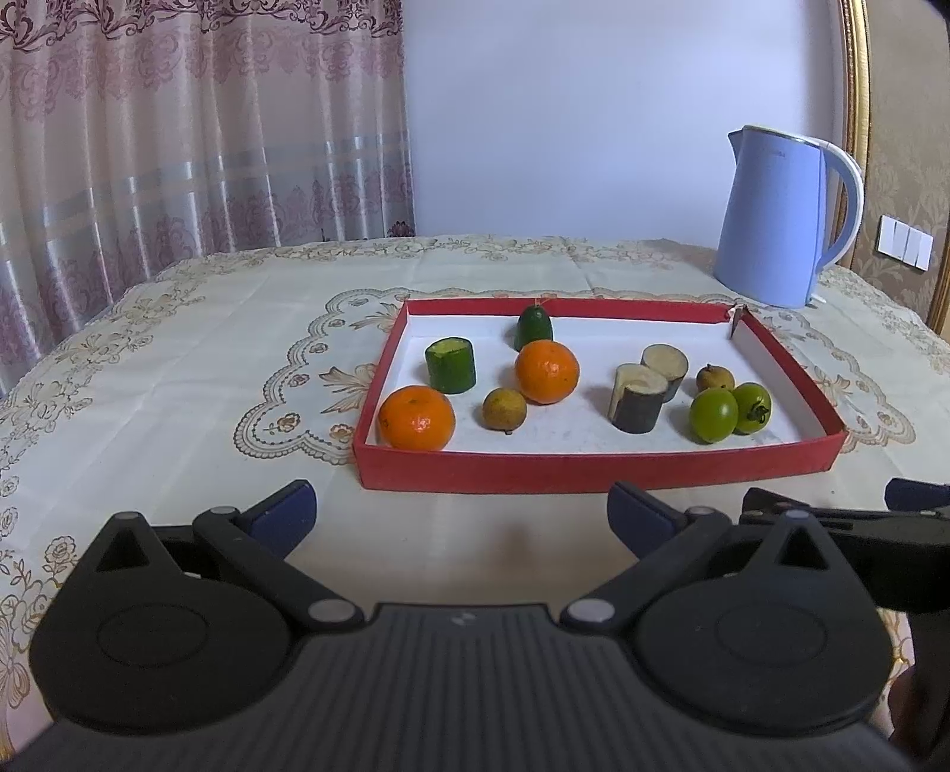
Someone meant to say 'the right one' of the small yellow-brown round fruit located at 503,408 and the green tomato located at 713,411, as the camera sees them, but said 'the left one' by mistake. Which did they intend, the small yellow-brown round fruit located at 503,408 or the green tomato located at 713,411?
Answer:
The green tomato
To slide the green tomato located at 713,411 away from the centre of the photo, which side of it should you push on, left or right?
Answer:
Left
